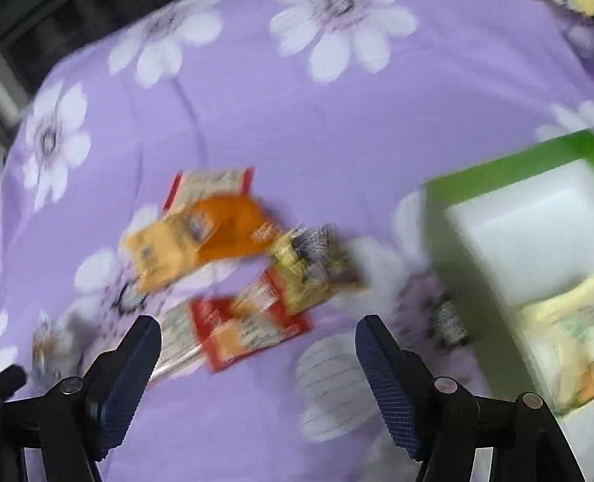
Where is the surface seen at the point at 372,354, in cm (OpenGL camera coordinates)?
(2.5, -3.6, -10.0)

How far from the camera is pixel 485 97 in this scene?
0.36 m

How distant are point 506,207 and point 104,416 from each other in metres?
0.30

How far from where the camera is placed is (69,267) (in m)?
0.35

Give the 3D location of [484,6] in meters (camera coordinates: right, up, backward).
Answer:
(0.321, 0.374, -0.370)

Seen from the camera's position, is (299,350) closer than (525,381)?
No

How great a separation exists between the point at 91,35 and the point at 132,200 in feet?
3.16

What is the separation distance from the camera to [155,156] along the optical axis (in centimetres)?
45.2

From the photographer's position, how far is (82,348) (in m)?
0.27

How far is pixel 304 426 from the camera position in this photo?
0.19 metres

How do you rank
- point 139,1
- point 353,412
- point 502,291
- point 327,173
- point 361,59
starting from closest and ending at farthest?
point 353,412
point 502,291
point 327,173
point 361,59
point 139,1

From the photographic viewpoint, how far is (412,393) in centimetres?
7.4

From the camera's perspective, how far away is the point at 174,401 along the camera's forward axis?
22.2 centimetres

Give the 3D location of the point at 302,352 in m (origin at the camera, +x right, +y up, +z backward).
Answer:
(0.005, -0.081, -0.229)

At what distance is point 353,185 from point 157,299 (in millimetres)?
223

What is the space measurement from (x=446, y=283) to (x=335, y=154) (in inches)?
7.89

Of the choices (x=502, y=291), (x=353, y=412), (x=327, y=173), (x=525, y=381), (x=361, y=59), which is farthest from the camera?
(x=361, y=59)

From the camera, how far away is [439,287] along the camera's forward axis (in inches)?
9.19

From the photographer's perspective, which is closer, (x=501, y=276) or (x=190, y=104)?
(x=501, y=276)

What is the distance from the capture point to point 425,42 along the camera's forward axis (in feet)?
1.36

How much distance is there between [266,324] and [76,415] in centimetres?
18.1
